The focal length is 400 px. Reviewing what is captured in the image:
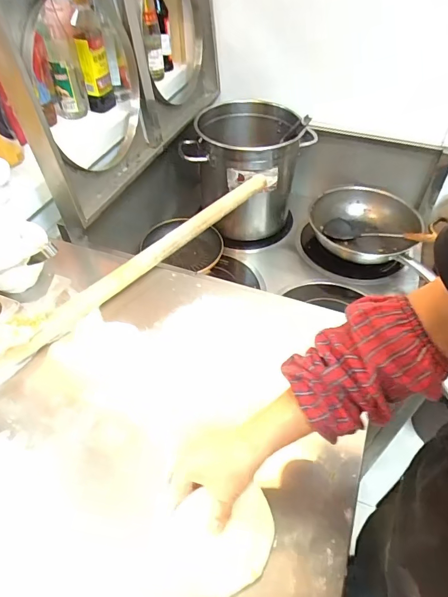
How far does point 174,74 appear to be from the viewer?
4.098ft

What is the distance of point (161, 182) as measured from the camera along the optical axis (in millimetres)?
1325

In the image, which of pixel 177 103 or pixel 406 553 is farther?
pixel 177 103

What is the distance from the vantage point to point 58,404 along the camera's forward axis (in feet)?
1.850

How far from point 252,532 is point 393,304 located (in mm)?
295

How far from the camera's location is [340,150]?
1201 mm

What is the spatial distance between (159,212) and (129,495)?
3.258ft

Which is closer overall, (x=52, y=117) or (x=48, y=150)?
(x=48, y=150)

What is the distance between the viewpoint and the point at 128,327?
2.187ft

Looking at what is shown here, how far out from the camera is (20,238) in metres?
0.712

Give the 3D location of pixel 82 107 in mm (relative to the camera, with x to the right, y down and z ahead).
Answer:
(-353, -477, 1005)

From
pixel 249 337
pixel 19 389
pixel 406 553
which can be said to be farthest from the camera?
pixel 249 337

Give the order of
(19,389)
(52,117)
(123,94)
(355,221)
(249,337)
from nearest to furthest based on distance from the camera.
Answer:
(19,389), (249,337), (52,117), (123,94), (355,221)

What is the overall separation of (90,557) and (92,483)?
0.264ft

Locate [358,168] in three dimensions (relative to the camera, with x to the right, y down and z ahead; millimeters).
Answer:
(419, -405, 1255)

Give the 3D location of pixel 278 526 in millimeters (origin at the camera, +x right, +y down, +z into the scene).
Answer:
(61, 259, 455)

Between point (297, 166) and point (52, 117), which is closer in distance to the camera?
point (52, 117)

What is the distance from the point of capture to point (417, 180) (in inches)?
49.82

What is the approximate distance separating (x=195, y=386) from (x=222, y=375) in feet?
0.153

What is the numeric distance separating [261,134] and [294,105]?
450 mm

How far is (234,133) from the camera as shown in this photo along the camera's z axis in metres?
1.282

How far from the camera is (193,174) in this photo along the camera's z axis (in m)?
1.576

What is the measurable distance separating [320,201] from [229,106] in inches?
15.96
